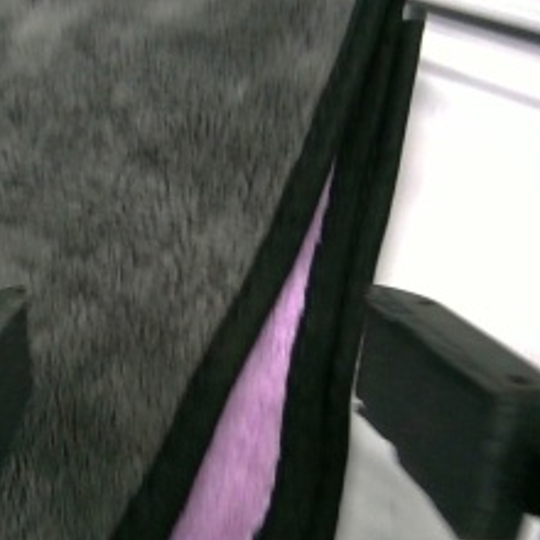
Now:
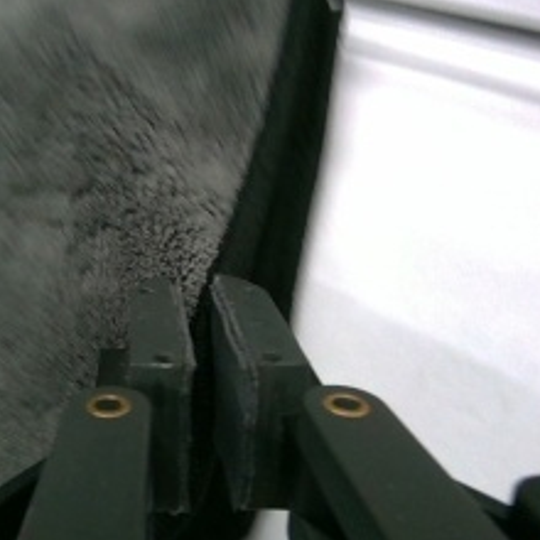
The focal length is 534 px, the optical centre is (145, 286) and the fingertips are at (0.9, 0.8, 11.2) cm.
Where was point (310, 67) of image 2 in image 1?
[379, 87]
